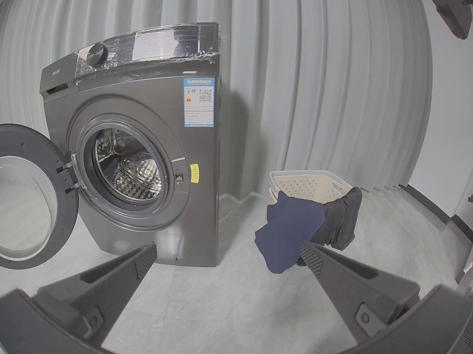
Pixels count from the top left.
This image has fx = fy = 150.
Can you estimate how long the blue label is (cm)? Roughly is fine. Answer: 11 cm
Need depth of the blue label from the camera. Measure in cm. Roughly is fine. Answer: 32 cm
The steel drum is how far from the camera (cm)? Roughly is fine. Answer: 71 cm
